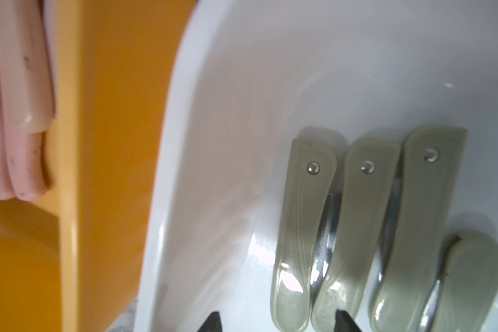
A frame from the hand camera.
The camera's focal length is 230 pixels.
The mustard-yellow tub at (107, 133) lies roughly 8.8 centimetres from the fingertips.
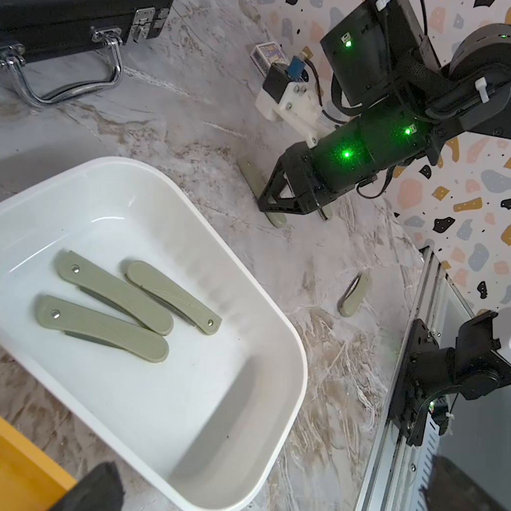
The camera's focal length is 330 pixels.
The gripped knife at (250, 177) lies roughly 38.8 centimetres from the fingertips.
